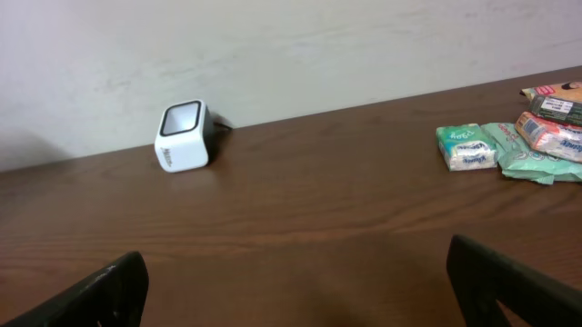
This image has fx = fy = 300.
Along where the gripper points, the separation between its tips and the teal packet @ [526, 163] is 0.221 m.
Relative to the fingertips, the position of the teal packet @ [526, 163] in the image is higher.
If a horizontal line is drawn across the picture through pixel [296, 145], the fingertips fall below it.
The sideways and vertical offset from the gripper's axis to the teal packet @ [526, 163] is 0.260 m to the right and 0.064 m down.
